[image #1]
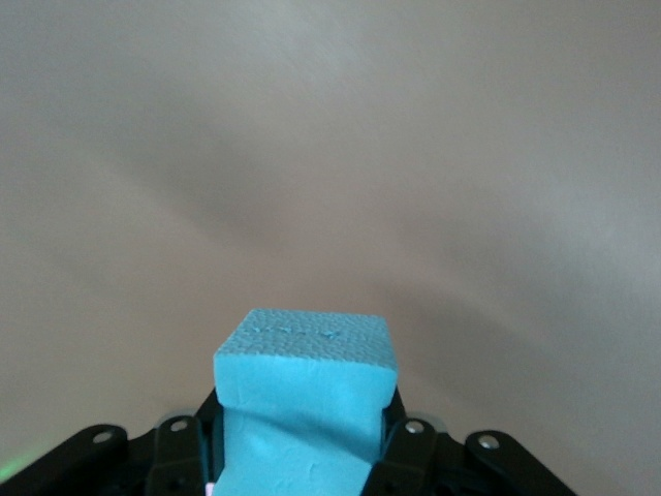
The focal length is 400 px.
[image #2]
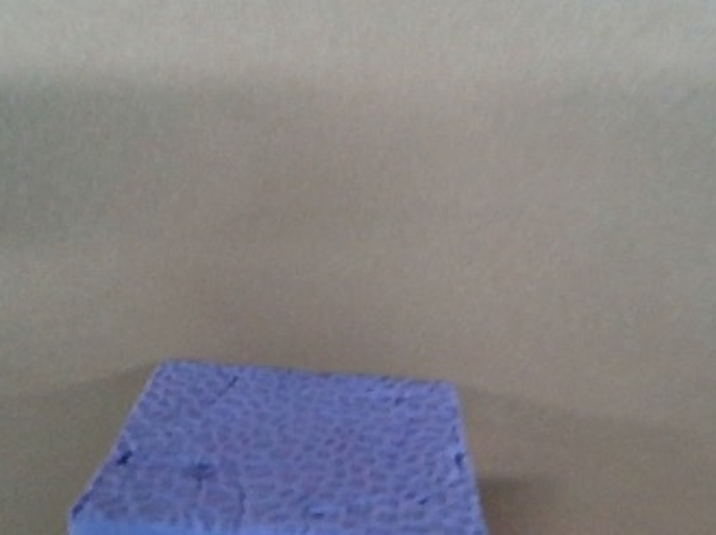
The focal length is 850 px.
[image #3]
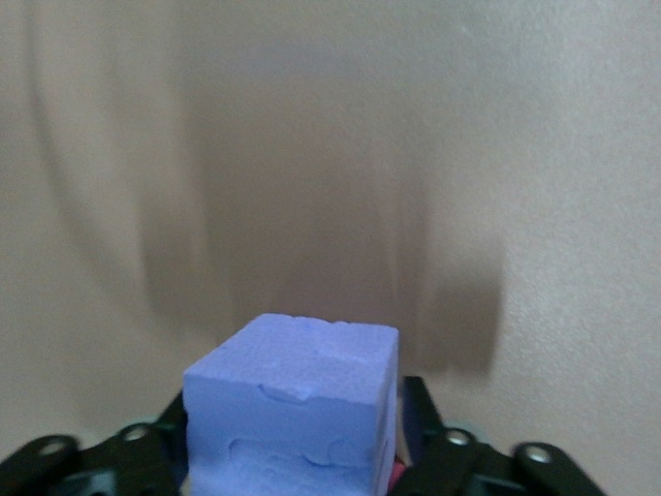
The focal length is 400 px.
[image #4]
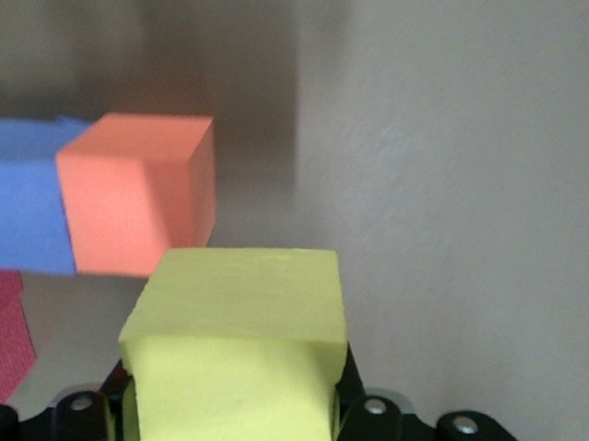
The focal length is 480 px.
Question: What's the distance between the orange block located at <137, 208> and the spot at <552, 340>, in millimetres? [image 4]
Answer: I'd say 267 mm.

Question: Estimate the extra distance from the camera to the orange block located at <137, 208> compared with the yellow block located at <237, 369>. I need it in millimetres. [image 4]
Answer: The gap is 88 mm.

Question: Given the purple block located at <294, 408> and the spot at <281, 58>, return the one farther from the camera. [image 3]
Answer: Probably the spot at <281, 58>.

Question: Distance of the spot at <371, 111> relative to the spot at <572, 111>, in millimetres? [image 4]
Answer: Somewhere around 101 mm.

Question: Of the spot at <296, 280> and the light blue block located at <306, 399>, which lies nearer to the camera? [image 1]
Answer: The light blue block located at <306, 399> is the nearer one.

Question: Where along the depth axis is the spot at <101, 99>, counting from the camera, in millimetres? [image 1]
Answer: It's about 356 mm away.

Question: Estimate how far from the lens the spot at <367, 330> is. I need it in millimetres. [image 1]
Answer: Estimated at 157 mm.

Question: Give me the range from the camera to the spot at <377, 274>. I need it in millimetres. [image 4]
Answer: Estimated at 297 mm.

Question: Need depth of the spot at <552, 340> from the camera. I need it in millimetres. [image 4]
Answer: That's 316 mm.

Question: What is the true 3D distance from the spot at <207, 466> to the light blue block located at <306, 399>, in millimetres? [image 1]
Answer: Around 36 mm.

